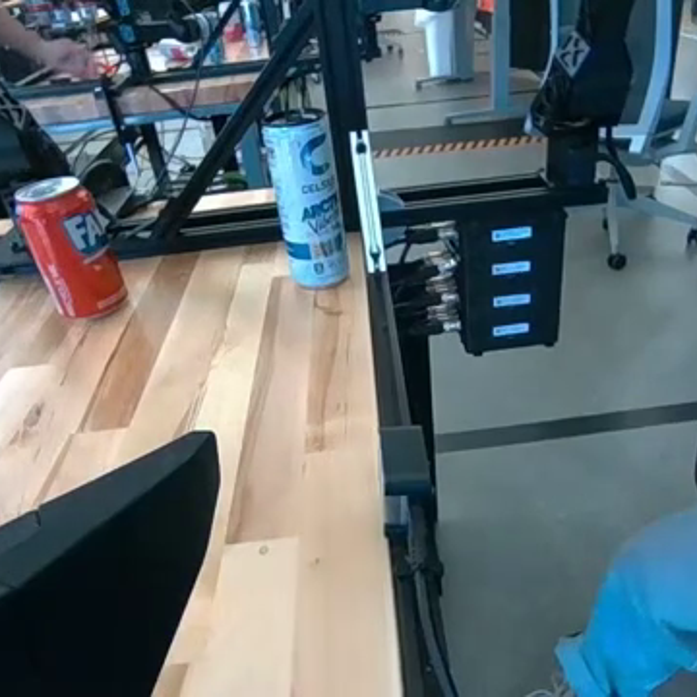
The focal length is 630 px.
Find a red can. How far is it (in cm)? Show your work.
Position in the image: (59, 215)
Opposite edges: (45, 180), (96, 314)
Apparent span = √((96 - 45)² + (314 - 180)²) = 143 px
True span ≈ 12.7 cm
Depth = focal length · true span / apparent span = 630 · 12.7 / 143 = 56.0 cm
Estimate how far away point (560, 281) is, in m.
0.770
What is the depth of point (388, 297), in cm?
59.3
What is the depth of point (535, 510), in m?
1.472
